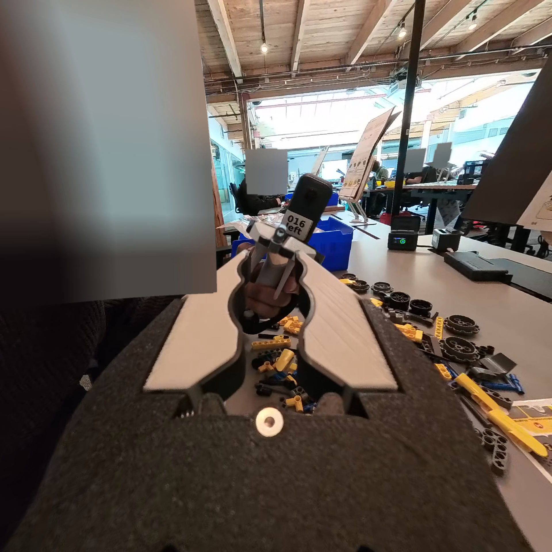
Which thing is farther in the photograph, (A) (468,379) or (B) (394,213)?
(B) (394,213)

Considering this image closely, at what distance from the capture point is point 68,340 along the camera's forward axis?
24.9 cm

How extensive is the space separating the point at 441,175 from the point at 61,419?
4501mm

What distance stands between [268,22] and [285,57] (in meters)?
1.137

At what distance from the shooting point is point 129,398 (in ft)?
0.198

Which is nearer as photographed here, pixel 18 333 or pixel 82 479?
pixel 82 479

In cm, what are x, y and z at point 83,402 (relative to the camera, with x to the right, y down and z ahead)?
(-5.1, 3.3, 6.1)

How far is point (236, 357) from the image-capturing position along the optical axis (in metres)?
0.071

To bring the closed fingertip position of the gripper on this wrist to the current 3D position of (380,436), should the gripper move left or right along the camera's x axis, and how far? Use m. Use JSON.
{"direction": "right", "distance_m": 0.022}

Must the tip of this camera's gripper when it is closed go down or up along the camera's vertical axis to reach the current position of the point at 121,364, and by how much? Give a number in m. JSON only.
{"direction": "down", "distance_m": 0.041}

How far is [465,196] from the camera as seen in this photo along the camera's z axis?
80.84 inches

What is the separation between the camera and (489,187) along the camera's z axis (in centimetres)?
32.6

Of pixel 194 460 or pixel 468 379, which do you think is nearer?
pixel 194 460

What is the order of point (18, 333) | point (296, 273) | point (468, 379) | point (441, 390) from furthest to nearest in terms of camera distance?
point (468, 379)
point (18, 333)
point (296, 273)
point (441, 390)

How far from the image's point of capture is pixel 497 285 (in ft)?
1.421

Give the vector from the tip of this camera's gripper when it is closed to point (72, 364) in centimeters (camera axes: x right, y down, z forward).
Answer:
(-22.2, 11.2, 10.0)

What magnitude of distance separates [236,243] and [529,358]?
494 millimetres

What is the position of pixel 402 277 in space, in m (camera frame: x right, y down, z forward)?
(0.277, 0.003, 0.506)

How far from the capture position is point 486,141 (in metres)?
4.679

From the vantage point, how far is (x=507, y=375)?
0.823 ft

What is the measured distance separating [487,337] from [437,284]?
171 mm

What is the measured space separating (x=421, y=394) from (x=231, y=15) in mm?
5490

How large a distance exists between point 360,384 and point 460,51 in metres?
7.744

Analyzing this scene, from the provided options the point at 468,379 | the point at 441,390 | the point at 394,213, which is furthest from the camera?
the point at 394,213

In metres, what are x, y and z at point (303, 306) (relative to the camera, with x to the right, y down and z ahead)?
(0.013, 0.014, 0.109)

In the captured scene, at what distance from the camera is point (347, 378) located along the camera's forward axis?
0.066 m

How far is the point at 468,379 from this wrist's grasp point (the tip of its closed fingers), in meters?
0.242
